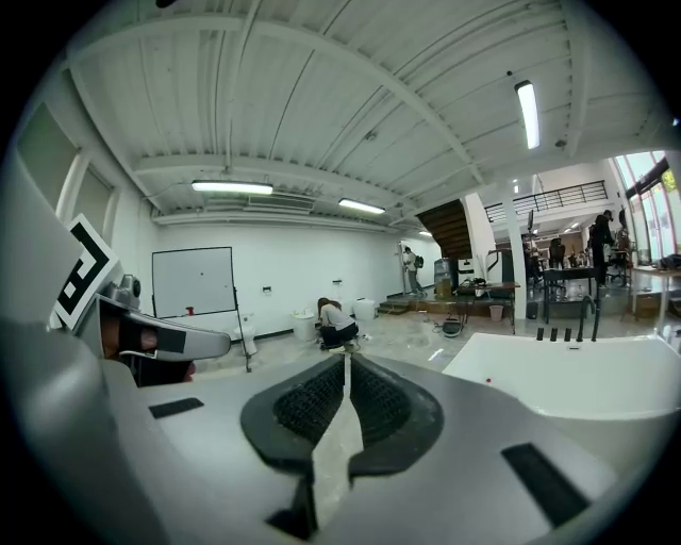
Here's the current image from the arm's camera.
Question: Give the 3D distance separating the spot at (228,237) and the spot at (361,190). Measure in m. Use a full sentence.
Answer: From the spot at (228,237) to the spot at (361,190) it is 2.83 metres.

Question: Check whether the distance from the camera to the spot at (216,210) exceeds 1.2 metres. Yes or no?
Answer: Yes.

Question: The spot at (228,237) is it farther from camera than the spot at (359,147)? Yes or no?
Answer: Yes.

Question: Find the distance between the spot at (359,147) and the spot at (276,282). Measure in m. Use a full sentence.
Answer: The vector from the spot at (359,147) to the spot at (276,282) has a length of 2.94 metres.

